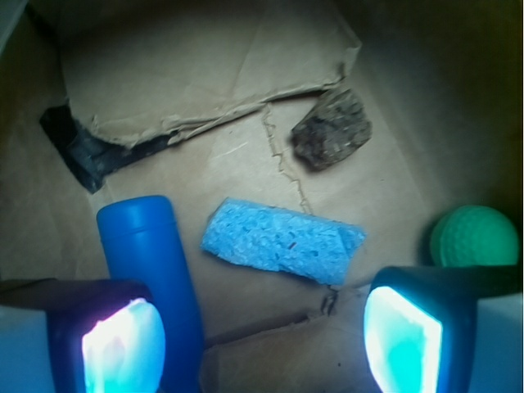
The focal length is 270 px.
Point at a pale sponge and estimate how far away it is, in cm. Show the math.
Location: (282, 241)
Endpoints: (207, 225), (351, 257)
Apparent size = sqrt((351 - 207)^2 + (257 - 225)^2) = 148 px
Actual size: about 6.6 cm
Distance from the camera = focal length * actual size / apparent size = 270 * 6.6 / 148 = 12.0 cm
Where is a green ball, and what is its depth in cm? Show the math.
Location: (475, 236)
Endpoints: (430, 237), (518, 234)
Apparent size = sqrt((518 - 430)^2 + (237 - 234)^2) = 88 px
Actual size: about 3.7 cm
Distance from the camera = focal length * actual size / apparent size = 270 * 3.7 / 88 = 11.4 cm
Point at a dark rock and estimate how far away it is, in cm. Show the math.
Location: (332, 130)
Endpoints: (297, 156), (362, 104)
Apparent size = sqrt((362 - 297)^2 + (156 - 104)^2) = 83 px
Actual size: about 3.7 cm
Distance from the camera = focal length * actual size / apparent size = 270 * 3.7 / 83 = 12.0 cm
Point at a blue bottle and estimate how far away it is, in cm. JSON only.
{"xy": [151, 271], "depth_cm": 11.1}
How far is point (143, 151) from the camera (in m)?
0.137
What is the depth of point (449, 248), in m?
0.120
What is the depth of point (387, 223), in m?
0.143
